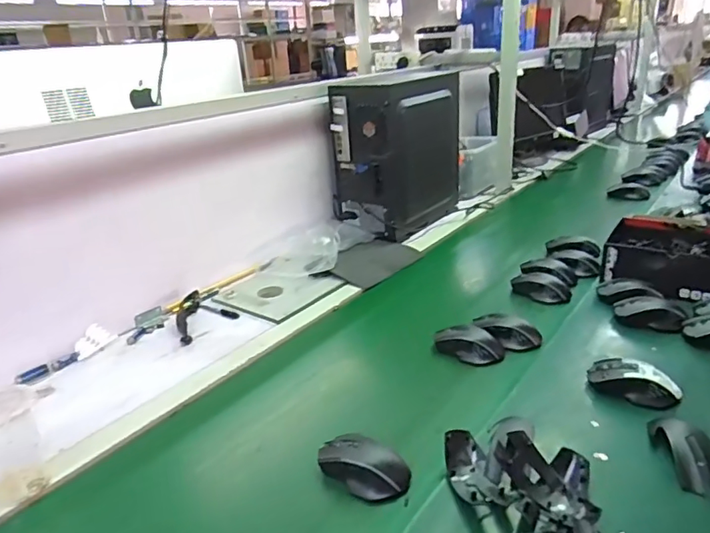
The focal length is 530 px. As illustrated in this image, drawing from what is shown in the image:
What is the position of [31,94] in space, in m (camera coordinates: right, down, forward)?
(-0.604, -0.320, 0.983)

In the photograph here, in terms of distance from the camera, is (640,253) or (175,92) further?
(175,92)

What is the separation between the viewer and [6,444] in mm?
626

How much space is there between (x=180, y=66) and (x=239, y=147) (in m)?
0.235

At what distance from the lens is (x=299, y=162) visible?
1.320 m

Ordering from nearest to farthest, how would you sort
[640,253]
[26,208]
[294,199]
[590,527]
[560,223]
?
[590,527] → [26,208] → [640,253] → [294,199] → [560,223]

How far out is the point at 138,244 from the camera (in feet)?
3.454

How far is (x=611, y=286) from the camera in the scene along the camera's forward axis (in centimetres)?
101.5

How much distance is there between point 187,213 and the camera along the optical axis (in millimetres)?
1115

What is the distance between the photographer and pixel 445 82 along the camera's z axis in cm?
144.7

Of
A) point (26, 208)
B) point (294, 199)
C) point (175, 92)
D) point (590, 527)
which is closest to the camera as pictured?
point (590, 527)

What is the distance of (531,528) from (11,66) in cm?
112.8

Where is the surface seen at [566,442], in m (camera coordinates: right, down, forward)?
(0.273, 0.227, 0.679)

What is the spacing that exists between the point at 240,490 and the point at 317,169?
805 millimetres

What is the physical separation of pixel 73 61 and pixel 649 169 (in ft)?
5.552

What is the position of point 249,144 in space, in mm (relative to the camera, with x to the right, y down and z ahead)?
(-243, -280, 1214)

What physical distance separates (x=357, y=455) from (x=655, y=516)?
332 millimetres

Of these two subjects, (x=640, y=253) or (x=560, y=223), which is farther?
(x=560, y=223)

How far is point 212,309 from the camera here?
1.097 m

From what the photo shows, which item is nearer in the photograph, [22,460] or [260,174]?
[22,460]

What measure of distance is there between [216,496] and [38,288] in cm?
49.3

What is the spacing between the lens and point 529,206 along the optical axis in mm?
1775

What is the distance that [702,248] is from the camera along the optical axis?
1.091m
